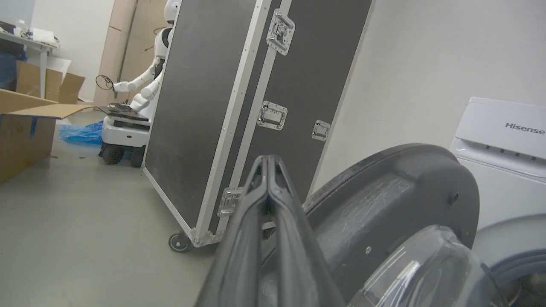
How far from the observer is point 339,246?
0.157m

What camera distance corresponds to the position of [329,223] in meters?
0.165
